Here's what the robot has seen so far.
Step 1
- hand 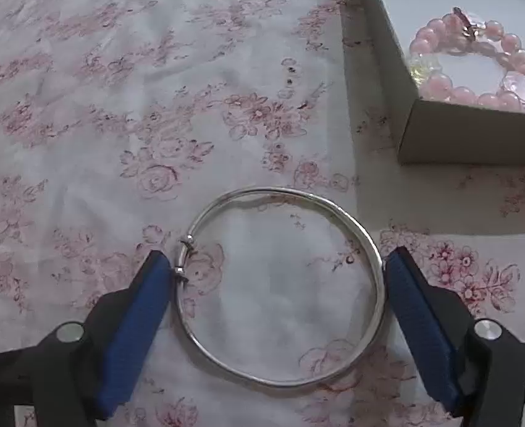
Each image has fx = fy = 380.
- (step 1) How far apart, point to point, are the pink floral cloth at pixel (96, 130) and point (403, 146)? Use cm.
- About 13.7 centimetres
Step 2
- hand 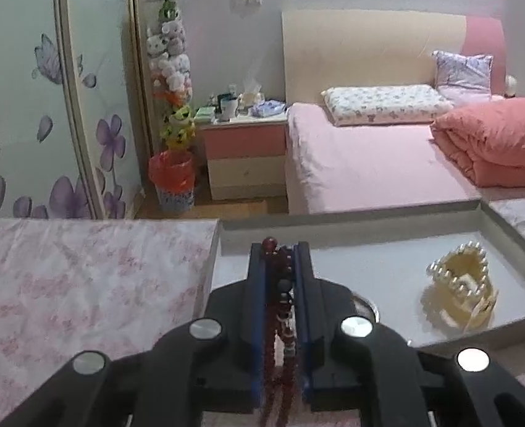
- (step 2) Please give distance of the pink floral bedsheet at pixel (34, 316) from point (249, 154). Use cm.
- About 176.3 centimetres
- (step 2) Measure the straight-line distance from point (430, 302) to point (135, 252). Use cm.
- About 32.7 centimetres
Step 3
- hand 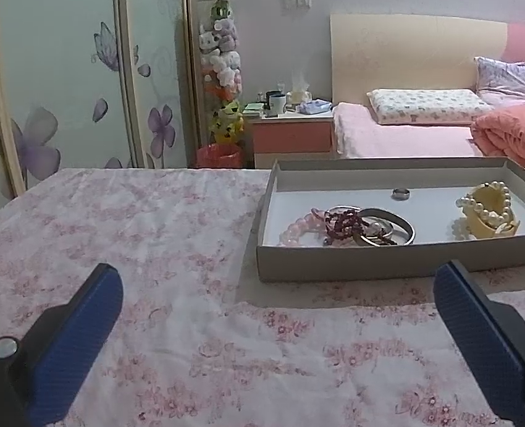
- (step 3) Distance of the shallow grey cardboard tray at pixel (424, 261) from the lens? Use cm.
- About 29.0 centimetres
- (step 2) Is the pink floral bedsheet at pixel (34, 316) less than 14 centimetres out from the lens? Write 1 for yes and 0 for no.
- 0
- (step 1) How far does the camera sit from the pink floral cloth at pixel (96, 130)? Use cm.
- About 16.6 centimetres
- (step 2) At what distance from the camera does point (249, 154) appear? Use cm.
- About 203.3 centimetres
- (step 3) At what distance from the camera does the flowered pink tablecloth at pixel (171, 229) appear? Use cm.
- About 40.4 centimetres
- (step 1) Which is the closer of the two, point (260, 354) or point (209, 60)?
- Point (260, 354)
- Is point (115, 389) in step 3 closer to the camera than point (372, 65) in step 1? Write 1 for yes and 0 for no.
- 0
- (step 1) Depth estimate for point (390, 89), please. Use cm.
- About 15.1 centimetres
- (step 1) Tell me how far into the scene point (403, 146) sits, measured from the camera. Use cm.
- About 13.7 centimetres
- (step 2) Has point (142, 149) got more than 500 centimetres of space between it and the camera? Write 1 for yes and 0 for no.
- 0
